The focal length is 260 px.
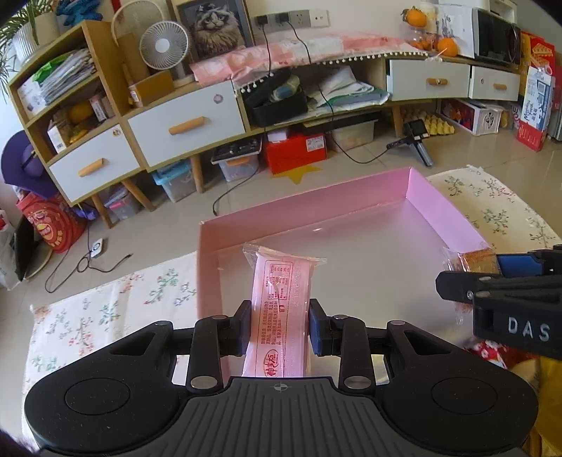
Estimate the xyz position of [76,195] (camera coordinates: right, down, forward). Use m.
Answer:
(-0.812, -0.187, 0.786)

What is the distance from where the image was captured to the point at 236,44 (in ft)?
2.643

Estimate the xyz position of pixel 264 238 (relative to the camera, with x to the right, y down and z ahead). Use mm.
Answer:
(-20, -5, 292)

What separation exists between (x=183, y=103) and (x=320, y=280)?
74.8cm

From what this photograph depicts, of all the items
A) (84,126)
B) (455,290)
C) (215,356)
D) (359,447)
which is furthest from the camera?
(84,126)

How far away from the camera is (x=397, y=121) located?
963 millimetres

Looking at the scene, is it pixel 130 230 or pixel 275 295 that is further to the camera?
pixel 130 230

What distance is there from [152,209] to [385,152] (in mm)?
974

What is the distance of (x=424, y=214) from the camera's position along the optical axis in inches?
10.78

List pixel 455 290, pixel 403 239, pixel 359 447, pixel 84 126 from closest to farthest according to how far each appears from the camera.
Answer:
1. pixel 359 447
2. pixel 455 290
3. pixel 403 239
4. pixel 84 126

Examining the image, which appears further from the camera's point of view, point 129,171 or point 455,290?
point 129,171

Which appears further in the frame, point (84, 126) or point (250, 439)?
point (84, 126)

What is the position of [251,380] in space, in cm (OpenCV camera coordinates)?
(-0.8, 3.6, 6.1)

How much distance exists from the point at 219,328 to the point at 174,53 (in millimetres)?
950

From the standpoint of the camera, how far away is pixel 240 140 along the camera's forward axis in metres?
0.894

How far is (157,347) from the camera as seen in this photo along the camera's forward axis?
75mm

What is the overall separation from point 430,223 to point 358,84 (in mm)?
814

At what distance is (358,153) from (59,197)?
131.2cm

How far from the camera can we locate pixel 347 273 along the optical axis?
0.814ft

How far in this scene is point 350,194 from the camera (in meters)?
0.283

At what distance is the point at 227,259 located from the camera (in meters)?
0.282

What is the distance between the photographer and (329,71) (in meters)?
0.825

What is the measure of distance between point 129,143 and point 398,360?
3.110 feet
